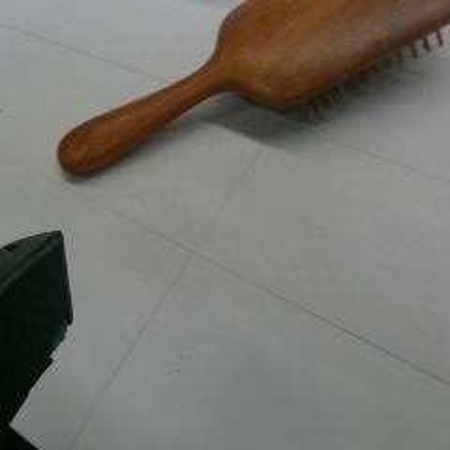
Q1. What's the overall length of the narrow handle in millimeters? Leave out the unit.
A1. 99

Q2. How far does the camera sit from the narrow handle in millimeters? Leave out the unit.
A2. 223

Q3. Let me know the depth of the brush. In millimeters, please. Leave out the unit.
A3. 205

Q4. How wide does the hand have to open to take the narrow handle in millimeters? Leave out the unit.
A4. 21

